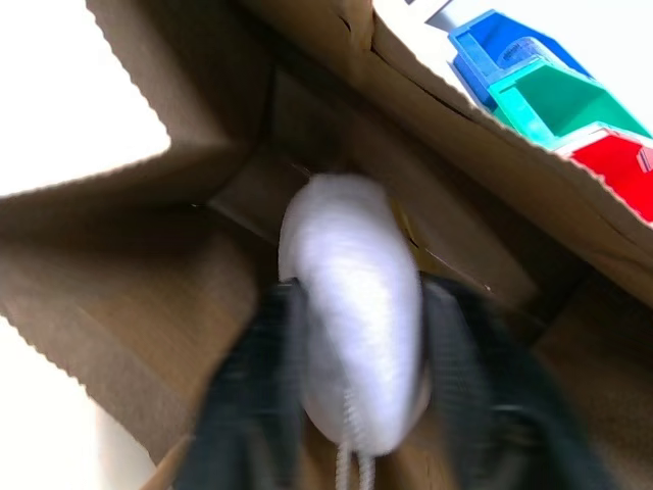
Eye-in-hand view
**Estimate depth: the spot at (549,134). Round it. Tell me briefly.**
Its depth is about 42cm.

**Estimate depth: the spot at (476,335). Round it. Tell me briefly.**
Its depth is about 7cm.

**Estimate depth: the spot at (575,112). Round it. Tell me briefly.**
Its depth is about 53cm.

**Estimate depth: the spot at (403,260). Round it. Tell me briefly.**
Its depth is about 9cm.

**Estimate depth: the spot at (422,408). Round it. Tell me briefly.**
Its depth is about 9cm.

